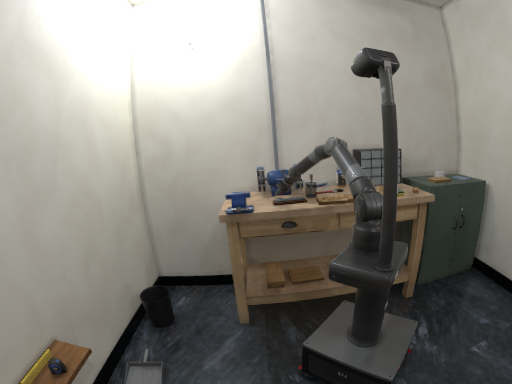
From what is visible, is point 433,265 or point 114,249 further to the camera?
point 433,265

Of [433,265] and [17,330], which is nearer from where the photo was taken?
[17,330]

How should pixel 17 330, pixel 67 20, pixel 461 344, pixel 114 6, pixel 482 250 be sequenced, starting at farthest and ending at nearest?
1. pixel 482 250
2. pixel 114 6
3. pixel 461 344
4. pixel 67 20
5. pixel 17 330

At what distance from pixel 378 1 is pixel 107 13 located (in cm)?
238.8

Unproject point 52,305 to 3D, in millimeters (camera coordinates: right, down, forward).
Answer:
(-987, 550, 864)

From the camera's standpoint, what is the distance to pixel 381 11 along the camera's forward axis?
1774 mm

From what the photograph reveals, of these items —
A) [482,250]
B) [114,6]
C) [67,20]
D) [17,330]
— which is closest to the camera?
[17,330]

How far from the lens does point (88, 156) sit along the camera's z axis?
1338mm

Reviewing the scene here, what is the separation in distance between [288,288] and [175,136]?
59.10 inches

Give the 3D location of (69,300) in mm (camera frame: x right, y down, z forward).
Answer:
(-984, 573, 1001)

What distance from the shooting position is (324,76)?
6.310 ft

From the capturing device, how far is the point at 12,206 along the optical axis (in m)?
0.72

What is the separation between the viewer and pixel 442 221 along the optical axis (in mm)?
1716

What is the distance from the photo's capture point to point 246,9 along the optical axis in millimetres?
1790

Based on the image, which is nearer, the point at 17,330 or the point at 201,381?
the point at 17,330

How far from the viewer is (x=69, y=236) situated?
1104 mm

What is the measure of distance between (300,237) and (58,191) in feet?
6.18

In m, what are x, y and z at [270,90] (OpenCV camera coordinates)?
(0.117, -0.818, 1.933)

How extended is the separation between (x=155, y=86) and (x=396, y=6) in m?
2.43

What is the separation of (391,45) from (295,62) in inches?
38.39

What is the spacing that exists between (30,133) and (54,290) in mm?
764

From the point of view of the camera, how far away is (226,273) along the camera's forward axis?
2275 millimetres

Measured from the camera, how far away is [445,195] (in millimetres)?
1670
